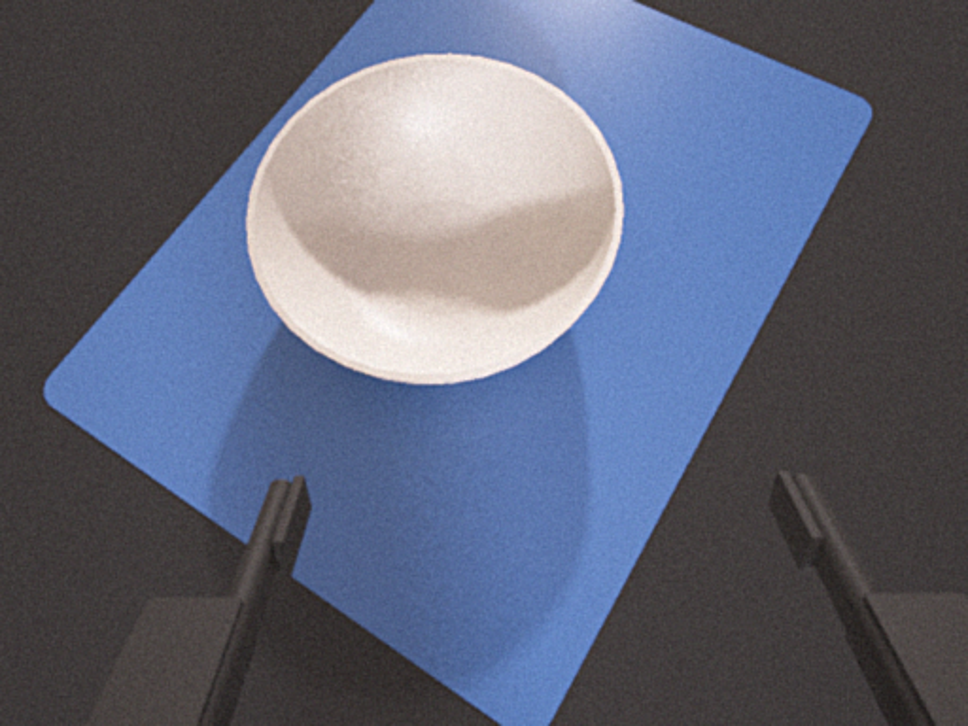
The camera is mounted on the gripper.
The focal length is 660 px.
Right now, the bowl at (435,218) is 0.232 m from the gripper tips.
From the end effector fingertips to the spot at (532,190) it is 0.230 m.
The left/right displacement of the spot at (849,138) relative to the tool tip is 0.179 m to the right.
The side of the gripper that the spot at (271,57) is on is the left.
